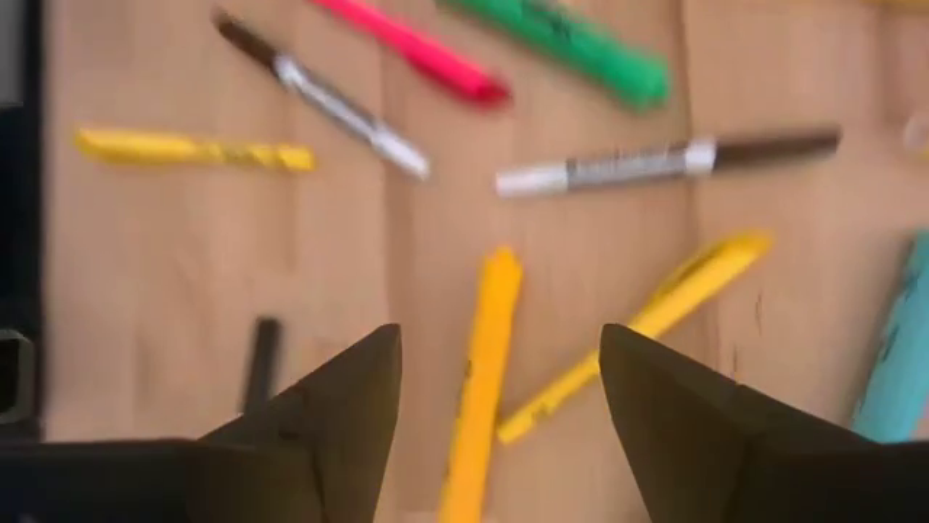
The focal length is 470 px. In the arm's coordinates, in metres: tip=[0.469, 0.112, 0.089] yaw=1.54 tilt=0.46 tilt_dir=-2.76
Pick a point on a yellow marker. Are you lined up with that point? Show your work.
Yellow marker: at (486, 327)
Spot straight below the gripper: (527, 320)
Error right in the picture ≈ -0.017 m
Error up in the picture ≈ -0.003 m
Picture right, in the arm's axes = (cos(yaw), sin(yaw)) = (cos(1.54), sin(1.54)) = (0.031, 1.000)
Picture up, in the arm's axes = (-sin(yaw), cos(yaw)) = (-1.000, 0.031)
Move = error right × picture right + error up × picture up = -0.017 × (0.031, 1.000) + (-0.003) × (-1.000, 0.031) = (0.002, -0.017) m
New position = tip + move = (0.469, 0.112) + (0.002, -0.017) = (0.471, 0.095) m
Distance to move = √(0.002² + (-0.017)²) = 0.017 m
Lined up (within 0.02 m)? 0.017 < 0.02, so yes
